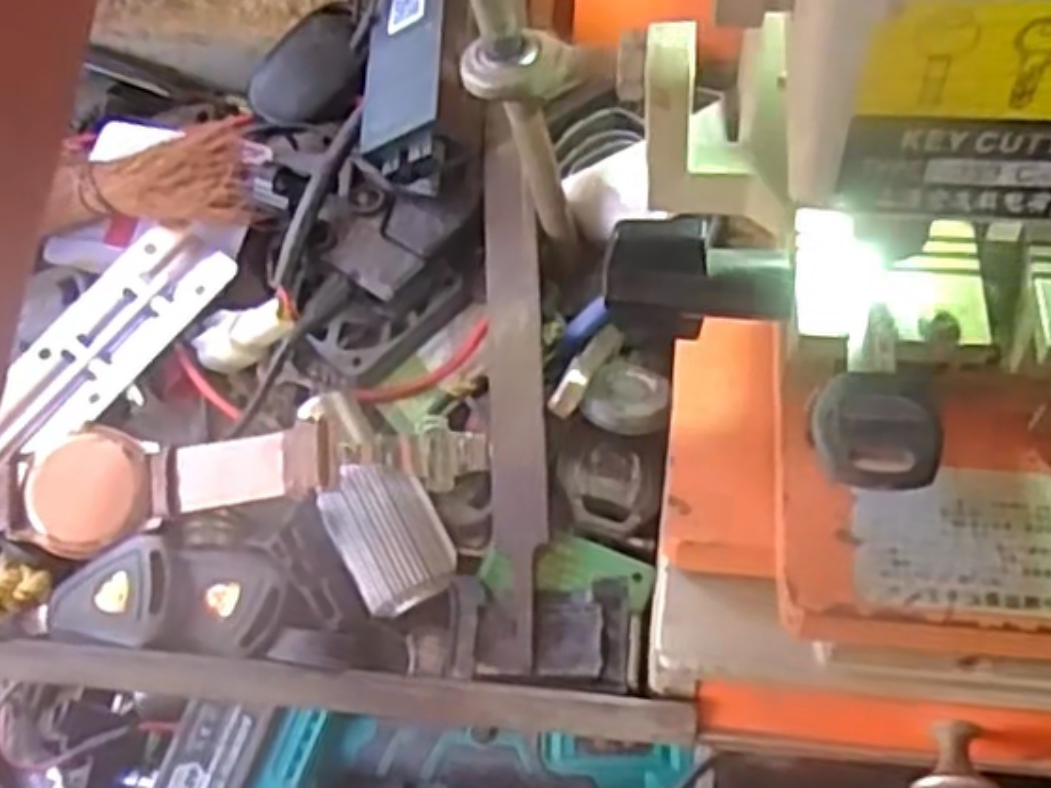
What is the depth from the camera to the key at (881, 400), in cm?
25.6
